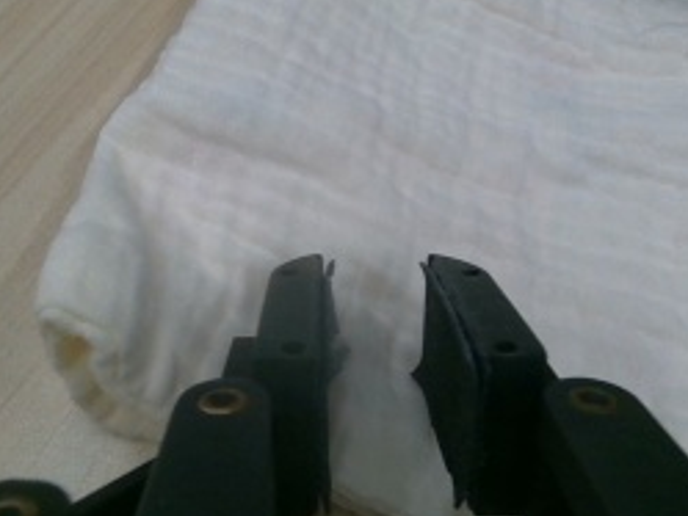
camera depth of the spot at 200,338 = 9 cm
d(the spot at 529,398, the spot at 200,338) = 5 cm
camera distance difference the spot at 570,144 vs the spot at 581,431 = 8 cm
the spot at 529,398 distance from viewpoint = 7 cm
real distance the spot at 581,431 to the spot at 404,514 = 4 cm
